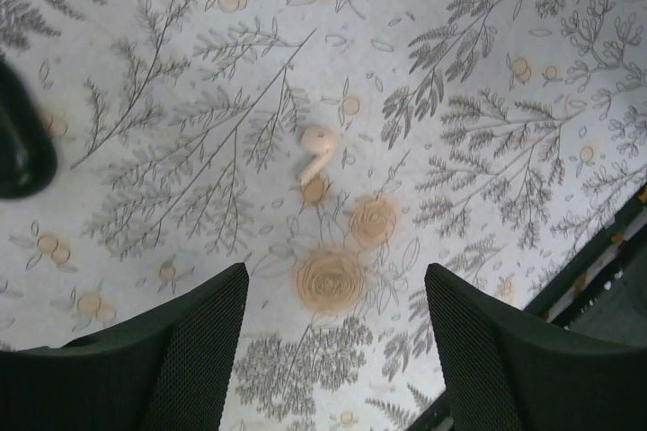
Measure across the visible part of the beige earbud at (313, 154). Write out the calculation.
Physical size ≈ 3.2 cm
Edges: (300, 183), (325, 128)
Size in the image = sqrt((325 - 300)^2 + (183 - 128)^2) = 60 px
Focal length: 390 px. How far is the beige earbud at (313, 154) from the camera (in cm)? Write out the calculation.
Depth = focal length * physical size / size in the image = 390 * 3.2 / 60 = 20.8 cm
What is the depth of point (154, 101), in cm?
18.9
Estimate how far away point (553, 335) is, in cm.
7.9
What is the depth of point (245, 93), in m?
0.20
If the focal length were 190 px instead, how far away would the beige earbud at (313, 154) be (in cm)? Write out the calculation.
Depth = focal length * physical size / size in the image = 190 * 3.2 / 60 = 10.1 cm
